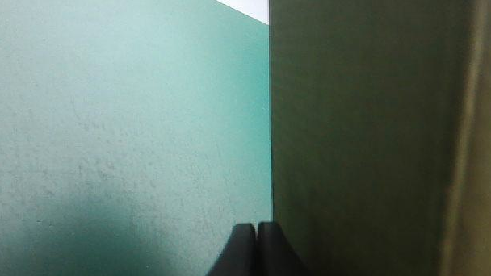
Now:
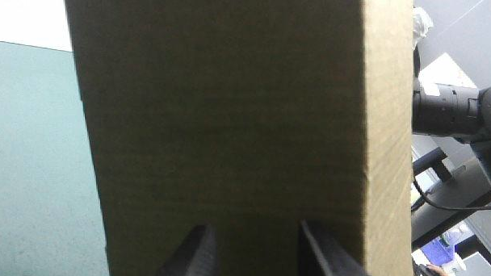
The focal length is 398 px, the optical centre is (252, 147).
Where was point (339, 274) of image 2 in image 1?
on the gripper
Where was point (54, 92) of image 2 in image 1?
[189, 29]
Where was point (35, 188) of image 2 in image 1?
[166, 111]
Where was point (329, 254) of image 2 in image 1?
on the gripper
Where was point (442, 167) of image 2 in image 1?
out of view
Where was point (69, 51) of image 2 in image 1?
out of view
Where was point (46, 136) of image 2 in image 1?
[179, 68]
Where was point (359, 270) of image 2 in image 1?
on the gripper
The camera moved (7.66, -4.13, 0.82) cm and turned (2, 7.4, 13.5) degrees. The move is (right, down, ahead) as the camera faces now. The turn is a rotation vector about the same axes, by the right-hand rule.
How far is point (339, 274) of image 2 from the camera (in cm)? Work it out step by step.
In image 1: it moves with the camera, so can't triangulate
Depth ≈ 8.5 cm
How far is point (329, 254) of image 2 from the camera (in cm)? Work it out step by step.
In image 1: it moves with the camera, so can't triangulate
Depth ≈ 9.4 cm
